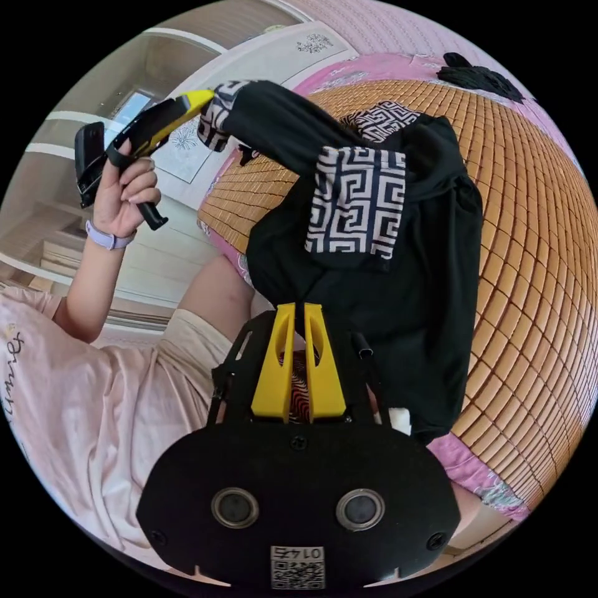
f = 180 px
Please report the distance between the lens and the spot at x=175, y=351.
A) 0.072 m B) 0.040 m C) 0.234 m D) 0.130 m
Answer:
C)
